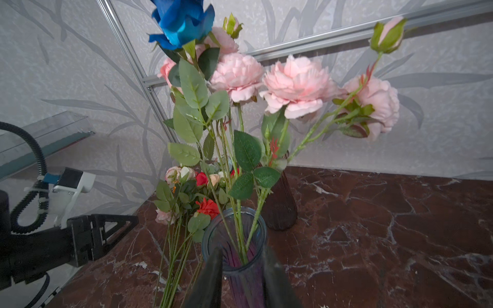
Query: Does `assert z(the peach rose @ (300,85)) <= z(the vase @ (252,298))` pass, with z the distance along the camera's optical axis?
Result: yes
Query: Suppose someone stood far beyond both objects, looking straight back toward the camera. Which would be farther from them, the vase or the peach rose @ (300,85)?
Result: the peach rose
